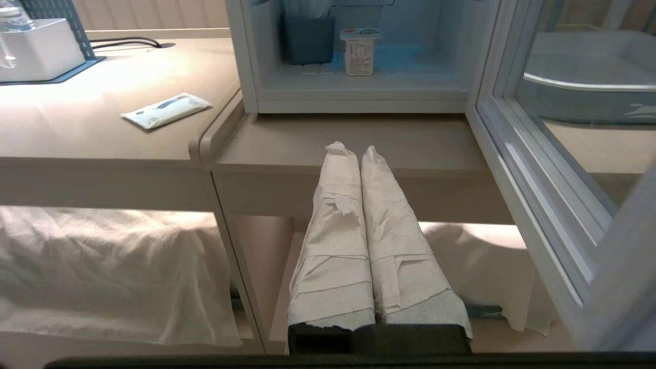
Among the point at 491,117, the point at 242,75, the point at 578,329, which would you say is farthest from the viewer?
the point at 242,75

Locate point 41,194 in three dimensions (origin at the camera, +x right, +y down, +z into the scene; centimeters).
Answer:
(-45.6, 1.3, 52.2)

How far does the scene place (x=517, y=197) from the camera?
311mm

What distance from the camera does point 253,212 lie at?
51.9 cm

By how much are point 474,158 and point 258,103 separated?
332 mm

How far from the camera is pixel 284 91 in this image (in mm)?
515

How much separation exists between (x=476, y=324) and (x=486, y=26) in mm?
658

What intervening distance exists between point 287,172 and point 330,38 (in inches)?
10.63

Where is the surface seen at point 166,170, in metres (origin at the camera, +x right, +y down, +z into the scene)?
(-0.233, -0.022, 0.473)

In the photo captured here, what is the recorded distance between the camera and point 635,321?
176mm

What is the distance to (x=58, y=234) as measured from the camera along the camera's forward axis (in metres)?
0.81

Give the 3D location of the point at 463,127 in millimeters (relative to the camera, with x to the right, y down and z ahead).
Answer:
(207, -89, 509)

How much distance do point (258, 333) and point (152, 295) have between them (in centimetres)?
27.9

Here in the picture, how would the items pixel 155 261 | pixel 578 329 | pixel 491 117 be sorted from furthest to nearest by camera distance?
pixel 155 261 > pixel 491 117 > pixel 578 329

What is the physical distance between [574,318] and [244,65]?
18.89 inches

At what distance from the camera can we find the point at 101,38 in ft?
3.37

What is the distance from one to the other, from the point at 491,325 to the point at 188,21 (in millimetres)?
1195

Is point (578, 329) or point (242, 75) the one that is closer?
point (578, 329)

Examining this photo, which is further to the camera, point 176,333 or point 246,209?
point 176,333

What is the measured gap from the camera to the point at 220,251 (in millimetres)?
761

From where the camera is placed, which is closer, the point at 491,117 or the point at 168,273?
the point at 491,117

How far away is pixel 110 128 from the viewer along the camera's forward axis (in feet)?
1.77

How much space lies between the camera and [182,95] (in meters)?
0.64
